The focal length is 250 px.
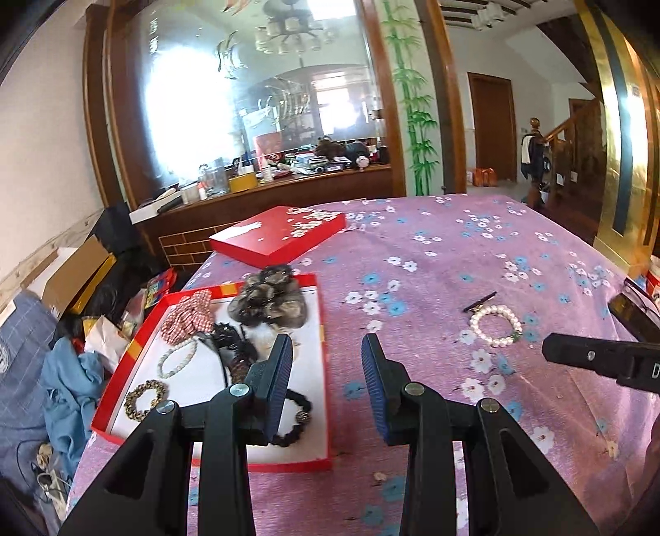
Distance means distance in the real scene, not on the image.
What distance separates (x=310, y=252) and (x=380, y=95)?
2.105 ft

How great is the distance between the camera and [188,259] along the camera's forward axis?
1.056m

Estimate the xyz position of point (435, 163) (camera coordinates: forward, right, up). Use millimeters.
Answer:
(917, 450, 472)

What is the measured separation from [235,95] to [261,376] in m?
1.177

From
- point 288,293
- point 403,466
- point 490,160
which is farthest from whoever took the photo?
point 490,160

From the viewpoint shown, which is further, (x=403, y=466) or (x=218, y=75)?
(x=218, y=75)

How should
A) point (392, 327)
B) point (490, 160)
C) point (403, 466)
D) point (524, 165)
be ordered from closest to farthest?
point (403, 466) < point (392, 327) < point (524, 165) < point (490, 160)

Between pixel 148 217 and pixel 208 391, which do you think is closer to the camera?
pixel 208 391

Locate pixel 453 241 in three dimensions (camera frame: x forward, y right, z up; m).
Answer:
(0.444, 0.243, 0.066)

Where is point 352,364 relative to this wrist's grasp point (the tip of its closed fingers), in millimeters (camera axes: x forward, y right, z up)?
(119, 25, -57)

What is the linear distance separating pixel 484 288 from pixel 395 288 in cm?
13.1

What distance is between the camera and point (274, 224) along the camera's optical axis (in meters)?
0.558

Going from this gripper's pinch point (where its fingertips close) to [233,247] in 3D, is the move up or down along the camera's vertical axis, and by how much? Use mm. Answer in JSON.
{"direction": "up", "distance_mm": 94}

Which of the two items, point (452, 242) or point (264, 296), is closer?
point (264, 296)

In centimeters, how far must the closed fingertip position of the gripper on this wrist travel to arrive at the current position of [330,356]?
14.3

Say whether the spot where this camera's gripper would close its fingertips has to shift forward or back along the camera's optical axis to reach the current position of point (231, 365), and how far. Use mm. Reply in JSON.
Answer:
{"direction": "forward", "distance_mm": 88}

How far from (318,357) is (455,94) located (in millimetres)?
946

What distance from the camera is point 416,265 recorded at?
0.391 m

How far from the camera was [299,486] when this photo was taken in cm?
14.5

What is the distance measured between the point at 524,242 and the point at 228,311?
0.552 meters

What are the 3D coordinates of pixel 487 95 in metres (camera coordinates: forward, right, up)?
(2.925, 2.812, 3.188)

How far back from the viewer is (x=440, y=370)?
8.71 inches

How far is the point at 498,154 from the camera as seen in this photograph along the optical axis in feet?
11.115

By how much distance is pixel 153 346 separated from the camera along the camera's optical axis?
289 millimetres

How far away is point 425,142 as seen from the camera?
87.7 centimetres

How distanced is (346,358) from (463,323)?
14.4 cm

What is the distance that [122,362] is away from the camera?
0.233 meters
